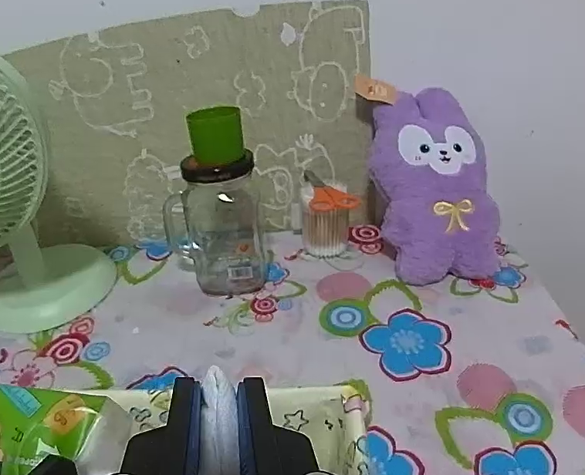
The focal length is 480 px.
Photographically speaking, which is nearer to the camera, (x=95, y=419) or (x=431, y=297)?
(x=95, y=419)

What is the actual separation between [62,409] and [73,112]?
490 mm

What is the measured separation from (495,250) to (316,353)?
0.771ft

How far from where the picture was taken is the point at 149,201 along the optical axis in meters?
0.591

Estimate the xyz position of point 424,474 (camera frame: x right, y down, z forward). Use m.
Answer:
(0.096, 0.158, 0.287)

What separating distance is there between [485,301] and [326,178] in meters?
0.248

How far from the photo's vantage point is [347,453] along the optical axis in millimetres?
214

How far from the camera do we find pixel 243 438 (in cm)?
9.2

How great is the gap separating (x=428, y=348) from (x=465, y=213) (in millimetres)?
152

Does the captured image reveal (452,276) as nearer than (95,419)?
No

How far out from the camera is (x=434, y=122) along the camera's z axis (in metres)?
0.506

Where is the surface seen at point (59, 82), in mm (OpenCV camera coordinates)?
(-277, -196, 509)

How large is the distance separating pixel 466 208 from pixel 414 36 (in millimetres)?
214

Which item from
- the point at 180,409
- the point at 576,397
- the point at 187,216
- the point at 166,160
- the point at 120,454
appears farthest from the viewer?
the point at 166,160

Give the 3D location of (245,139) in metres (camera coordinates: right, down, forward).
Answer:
(-0.054, -0.119, 0.564)

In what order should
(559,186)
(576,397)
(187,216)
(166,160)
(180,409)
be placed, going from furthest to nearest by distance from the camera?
(559,186) > (166,160) > (187,216) > (576,397) > (180,409)

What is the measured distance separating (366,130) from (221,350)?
0.318 metres

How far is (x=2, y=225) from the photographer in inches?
14.80

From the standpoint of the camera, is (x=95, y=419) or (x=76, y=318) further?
(x=76, y=318)

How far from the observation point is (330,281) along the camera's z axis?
0.504 m

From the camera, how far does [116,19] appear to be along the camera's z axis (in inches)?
19.01

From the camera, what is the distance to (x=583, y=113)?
1.859ft

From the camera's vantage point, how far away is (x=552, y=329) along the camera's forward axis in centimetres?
40.6
